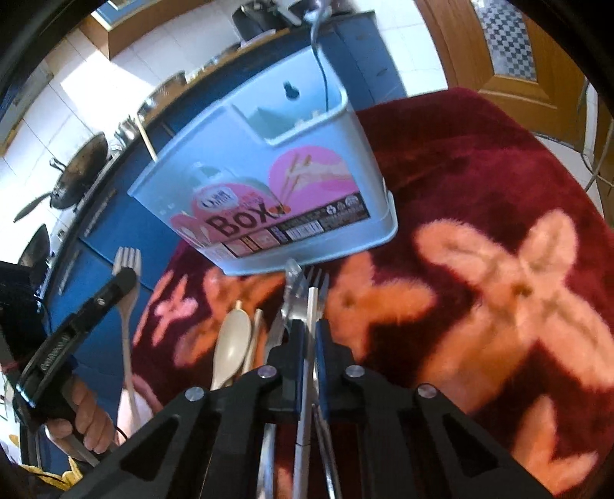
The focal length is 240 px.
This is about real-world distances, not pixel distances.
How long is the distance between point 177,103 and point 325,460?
29.43 inches

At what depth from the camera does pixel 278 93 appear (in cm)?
13.7

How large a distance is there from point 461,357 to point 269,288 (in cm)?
15.5

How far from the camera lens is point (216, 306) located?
225mm

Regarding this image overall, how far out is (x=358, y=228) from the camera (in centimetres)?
16.5

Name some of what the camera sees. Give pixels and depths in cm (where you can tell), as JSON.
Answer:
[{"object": "beige plastic spoon", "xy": [230, 346], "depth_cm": 16.5}, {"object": "thin pale utensil handle", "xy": [312, 307]}, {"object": "slim cream plastic fork", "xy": [129, 303], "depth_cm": 15.4}, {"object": "maroon flowered cloth", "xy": [499, 192], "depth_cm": 13.6}]

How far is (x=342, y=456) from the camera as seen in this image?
97 mm

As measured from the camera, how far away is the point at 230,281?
0.774ft

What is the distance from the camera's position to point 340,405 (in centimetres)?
6.8

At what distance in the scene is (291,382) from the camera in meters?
0.076

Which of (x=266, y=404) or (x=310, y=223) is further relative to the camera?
(x=310, y=223)

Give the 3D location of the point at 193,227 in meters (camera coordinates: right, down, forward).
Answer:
(-0.096, -0.033, 0.181)

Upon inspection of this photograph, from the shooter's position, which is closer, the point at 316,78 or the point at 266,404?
the point at 266,404

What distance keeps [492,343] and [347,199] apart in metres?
0.123

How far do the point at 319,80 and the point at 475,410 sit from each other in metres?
0.215

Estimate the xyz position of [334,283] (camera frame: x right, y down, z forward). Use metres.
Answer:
(0.020, 0.012, 0.171)

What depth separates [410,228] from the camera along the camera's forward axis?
16.7 centimetres

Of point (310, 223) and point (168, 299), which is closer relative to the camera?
point (310, 223)
